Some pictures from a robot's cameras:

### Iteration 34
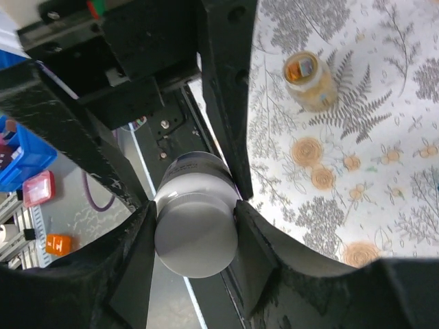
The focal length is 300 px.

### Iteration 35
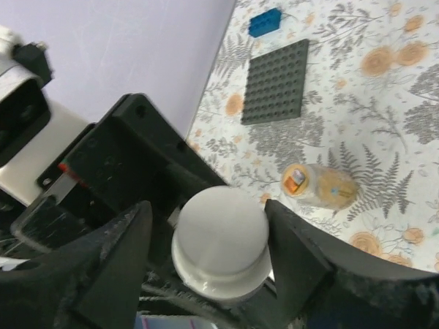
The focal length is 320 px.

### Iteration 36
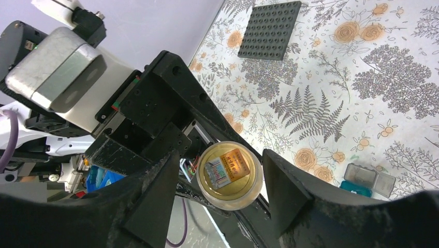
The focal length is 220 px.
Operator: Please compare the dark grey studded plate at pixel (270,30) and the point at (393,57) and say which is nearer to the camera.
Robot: point at (393,57)
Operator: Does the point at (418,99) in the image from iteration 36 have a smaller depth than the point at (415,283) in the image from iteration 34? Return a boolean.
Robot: False
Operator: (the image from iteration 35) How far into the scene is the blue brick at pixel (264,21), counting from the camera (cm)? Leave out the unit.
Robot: 58.1
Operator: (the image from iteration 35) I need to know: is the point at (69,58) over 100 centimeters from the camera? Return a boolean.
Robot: False
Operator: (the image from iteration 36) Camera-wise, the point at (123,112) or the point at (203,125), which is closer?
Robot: point at (123,112)
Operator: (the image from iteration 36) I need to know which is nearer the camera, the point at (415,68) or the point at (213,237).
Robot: point at (415,68)
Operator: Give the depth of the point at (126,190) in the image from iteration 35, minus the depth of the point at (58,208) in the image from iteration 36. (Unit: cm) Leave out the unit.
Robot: 14.8
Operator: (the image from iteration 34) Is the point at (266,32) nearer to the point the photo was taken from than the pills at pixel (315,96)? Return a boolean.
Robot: False
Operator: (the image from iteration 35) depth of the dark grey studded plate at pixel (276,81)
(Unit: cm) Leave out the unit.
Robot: 53.8
